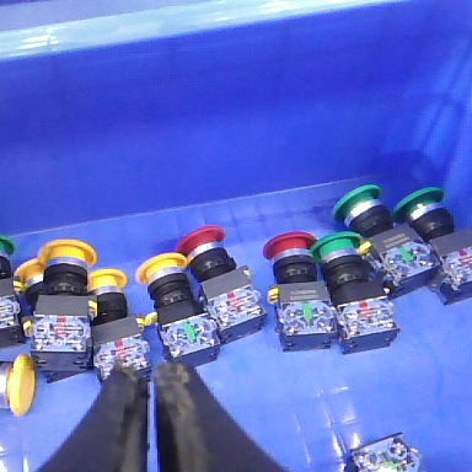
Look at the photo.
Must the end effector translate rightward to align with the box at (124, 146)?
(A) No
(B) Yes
(A) No

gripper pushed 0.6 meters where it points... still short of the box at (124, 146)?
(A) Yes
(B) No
(B) No

